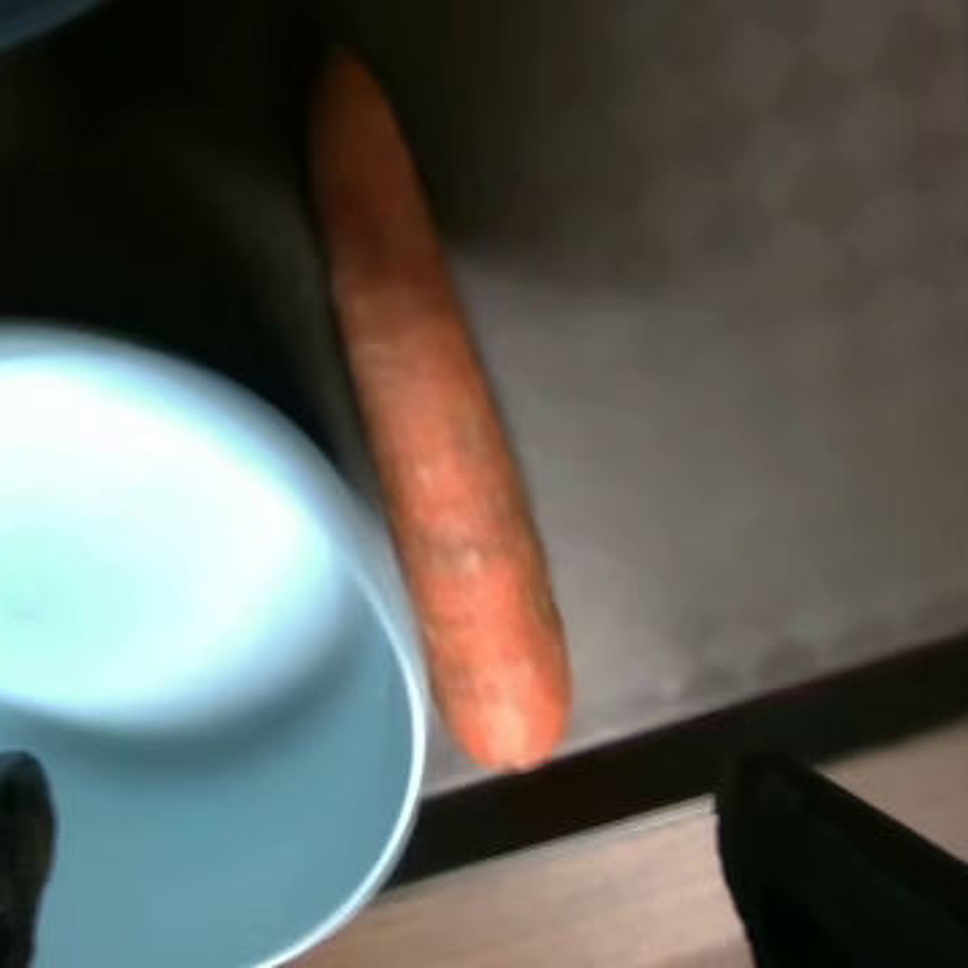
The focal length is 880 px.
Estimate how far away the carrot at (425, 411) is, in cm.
15.2
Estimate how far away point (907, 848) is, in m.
0.07
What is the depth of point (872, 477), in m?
0.18
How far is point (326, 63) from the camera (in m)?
0.14
